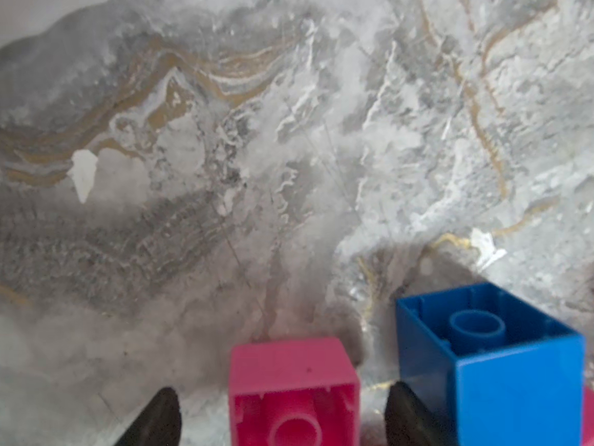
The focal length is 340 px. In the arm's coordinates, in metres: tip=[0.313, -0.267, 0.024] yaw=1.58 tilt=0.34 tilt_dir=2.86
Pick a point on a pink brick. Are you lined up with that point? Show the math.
Pink brick: at (294, 414)
Spot straight below the gripper: (278, 407)
Error right in the picture ~ 0.003 m
Error up in the picture ~ 0.005 m, after correcting for the viewing angle (in raw pixels, the point is below the landing spot)
Picture right, in the arm's axes = (cos(yaw), sin(yaw)) = (cos(1.58), sin(1.58)) = (-0.009, 1.000)
Picture up, in the arm's axes = (-sin(yaw), cos(yaw)) = (-1.000, -0.009)
Move = error right * picture right + error up * picture up = 0.003 * (-0.009, 1.000) + 0.005 * (-1.000, -0.009) = (-0.005, 0.003) m
New position = tip + move = (0.313, -0.267) + (-0.005, 0.003) = (0.308, -0.264) m
Length of the move = sqrt((-0.005)**2 + 0.003**2) = 0.006 m
Lined up (within 0.02 m)? 0.006 < 0.02, so yes
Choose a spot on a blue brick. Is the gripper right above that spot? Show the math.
Blue brick: at (493, 369)
Spot straight below the gripper: (278, 407)
Error right in the picture ~ 0.047 m
Error up in the picture ~ 0.019 m
Picture right, in the arm's axes = (cos(yaw), sin(yaw)) = (cos(1.58), sin(1.58)) = (-0.009, 1.000)
Picture up, in the arm's axes = (-sin(yaw), cos(yaw)) = (-1.000, -0.009)
Move = error right * picture right + error up * picture up = 0.047 * (-0.009, 1.000) + 0.019 * (-1.000, -0.009) = (-0.019, 0.047) m
New position = tip + move = (0.313, -0.267) + (-0.019, 0.047) = (0.294, -0.220) m
Length of the move = sqrt((-0.019)**2 + 0.047**2) = 0.051 m
Lined up (within 0.02 m)? 0.051 >= 0.02, so no
